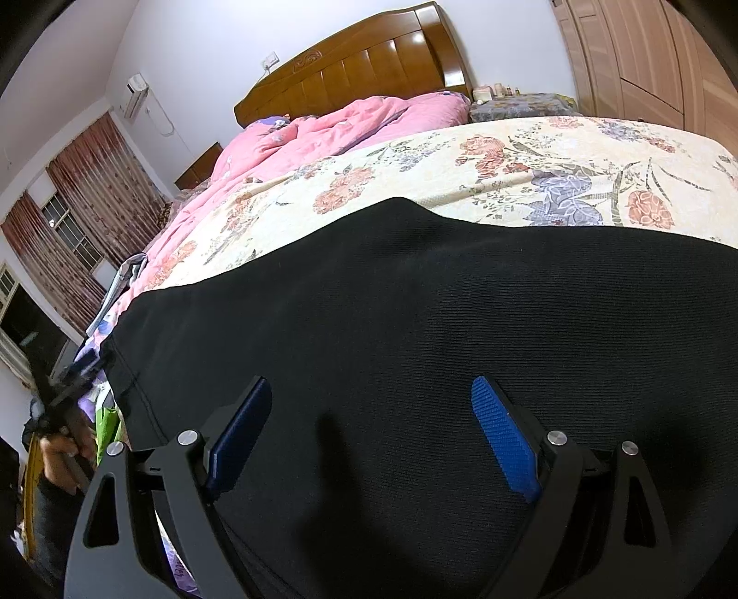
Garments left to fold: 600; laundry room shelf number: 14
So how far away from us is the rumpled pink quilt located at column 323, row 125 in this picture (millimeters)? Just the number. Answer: 1228
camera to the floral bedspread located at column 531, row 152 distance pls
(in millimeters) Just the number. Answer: 232
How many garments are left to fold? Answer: 600 garments
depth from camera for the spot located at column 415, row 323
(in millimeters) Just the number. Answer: 143
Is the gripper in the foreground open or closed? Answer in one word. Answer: open
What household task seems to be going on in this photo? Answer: handling or folding black fabric
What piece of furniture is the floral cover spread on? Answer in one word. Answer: bed
